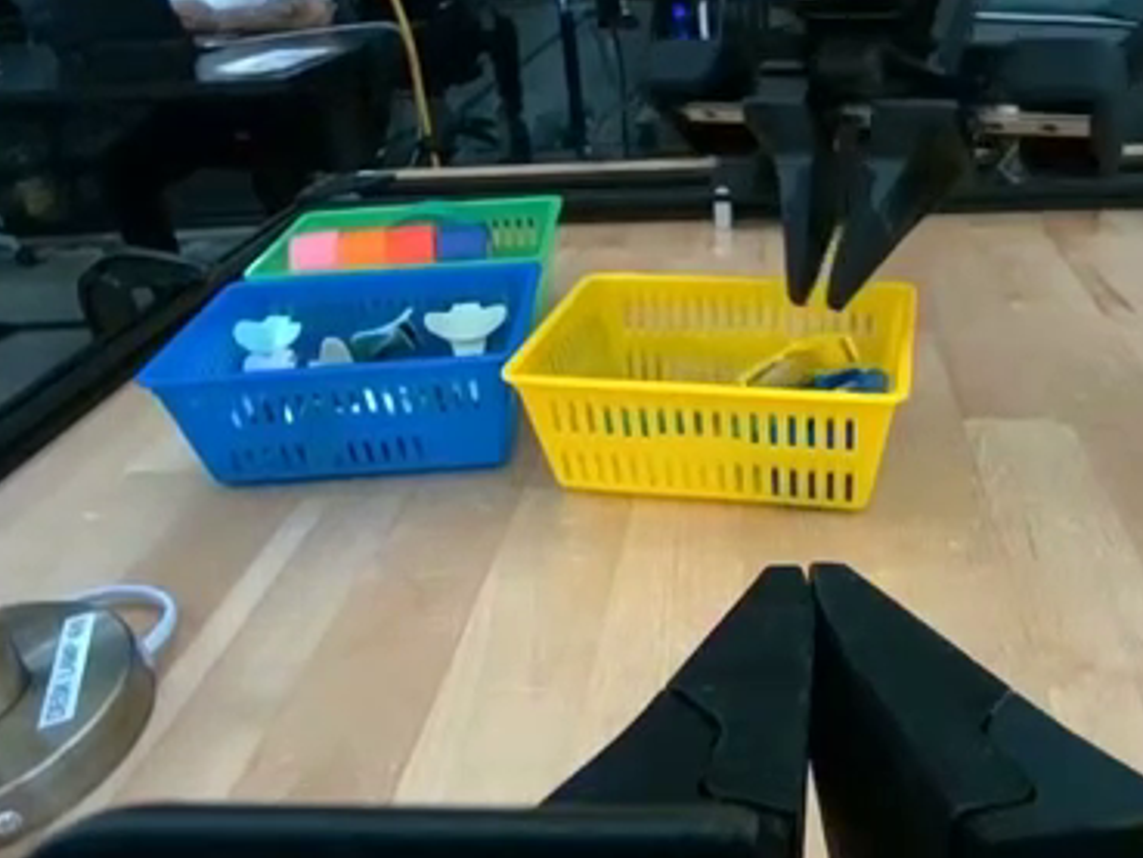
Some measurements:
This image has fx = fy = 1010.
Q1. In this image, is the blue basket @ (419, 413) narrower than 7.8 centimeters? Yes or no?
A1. no

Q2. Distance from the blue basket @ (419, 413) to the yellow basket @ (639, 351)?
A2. That's roughly 11.6 centimeters.

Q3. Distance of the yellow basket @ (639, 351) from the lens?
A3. Estimated at 48.1 centimeters.

